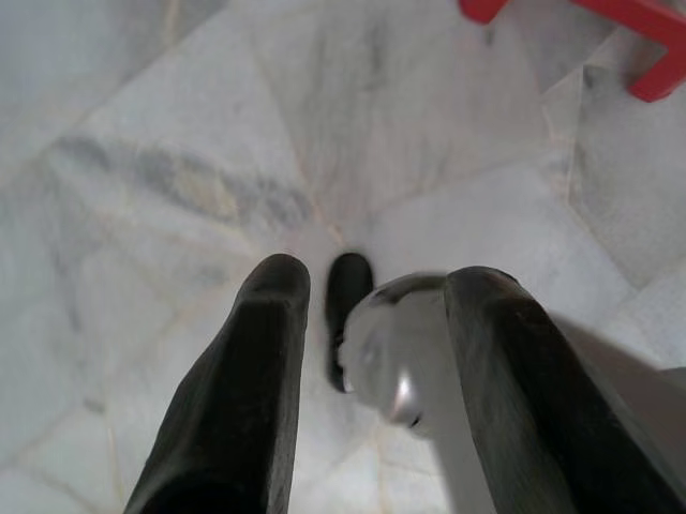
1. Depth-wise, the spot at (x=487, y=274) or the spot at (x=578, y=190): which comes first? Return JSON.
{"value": "spot at (x=487, y=274)"}
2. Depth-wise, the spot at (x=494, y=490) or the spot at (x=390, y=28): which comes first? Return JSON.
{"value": "spot at (x=494, y=490)"}
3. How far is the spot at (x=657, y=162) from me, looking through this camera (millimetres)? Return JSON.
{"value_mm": 654}
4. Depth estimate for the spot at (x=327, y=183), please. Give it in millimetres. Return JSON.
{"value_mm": 641}
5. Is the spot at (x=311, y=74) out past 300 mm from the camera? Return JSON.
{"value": true}
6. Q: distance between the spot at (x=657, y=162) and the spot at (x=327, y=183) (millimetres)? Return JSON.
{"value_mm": 498}
